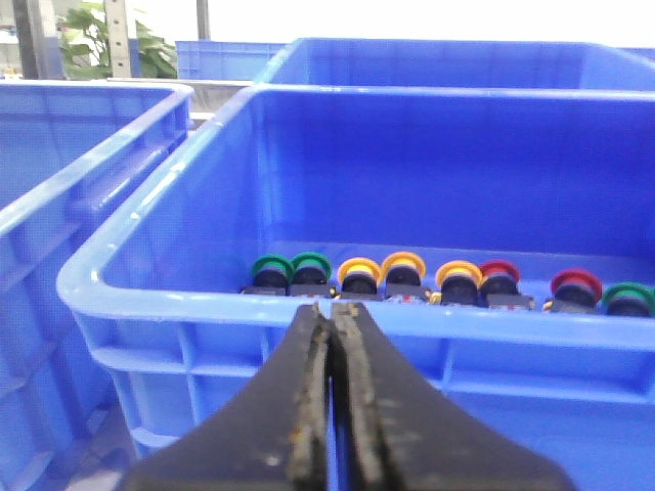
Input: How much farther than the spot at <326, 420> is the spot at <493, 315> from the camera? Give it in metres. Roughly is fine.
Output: around 0.09 m
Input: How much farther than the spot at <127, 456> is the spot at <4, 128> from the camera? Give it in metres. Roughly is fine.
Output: around 0.19 m
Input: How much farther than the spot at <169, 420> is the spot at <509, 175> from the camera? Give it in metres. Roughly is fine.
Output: around 0.26 m
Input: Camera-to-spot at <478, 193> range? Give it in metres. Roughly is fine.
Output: around 0.48 m
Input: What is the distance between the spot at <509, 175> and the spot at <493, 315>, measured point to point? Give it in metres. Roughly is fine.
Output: around 0.32 m
